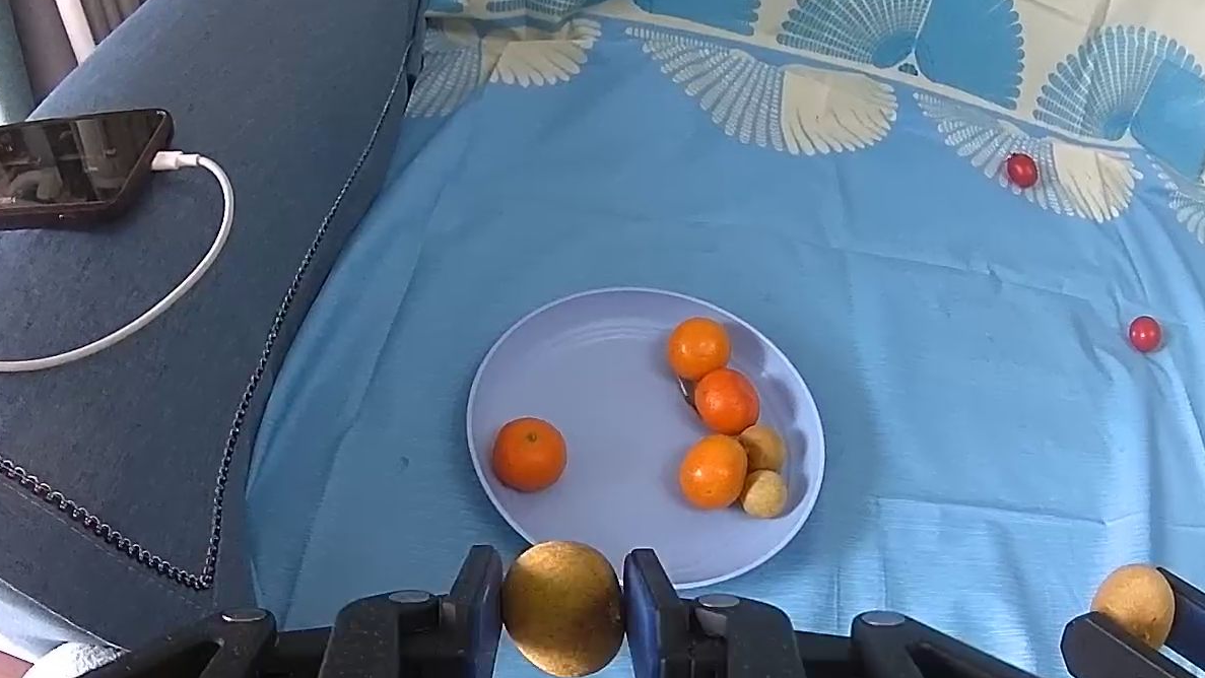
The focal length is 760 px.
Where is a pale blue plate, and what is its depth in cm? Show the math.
Pixel: (585, 361)
Endpoints: (474, 379), (821, 483)
Size in the image = √((821 - 474)² + (483 - 379)²) = 362 px
Physical size ≈ 19.7 cm
Depth = focal length × physical size / size in the image = 760 × 19.7 / 362 = 41.4 cm
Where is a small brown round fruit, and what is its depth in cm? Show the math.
Pixel: (562, 591)
Endpoints: (562, 542), (562, 676)
Size in the image = 676 - 542 = 134 px
Physical size ≈ 2.5 cm
Depth = focal length × physical size / size in the image = 760 × 2.5 / 134 = 14.2 cm
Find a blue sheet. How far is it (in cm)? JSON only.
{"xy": [1007, 454], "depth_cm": 42.8}
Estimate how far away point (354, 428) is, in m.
0.41
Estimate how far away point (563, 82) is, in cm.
61.2
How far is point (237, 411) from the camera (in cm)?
36.9
